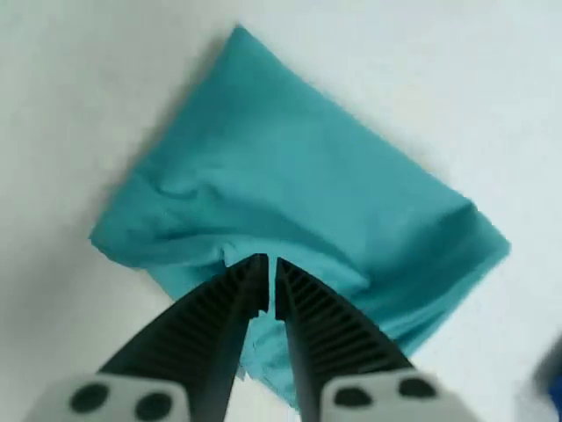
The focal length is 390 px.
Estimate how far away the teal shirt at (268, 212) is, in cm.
20.7
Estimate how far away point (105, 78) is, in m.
0.202
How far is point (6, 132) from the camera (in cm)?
20.2
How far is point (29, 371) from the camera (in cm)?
21.3
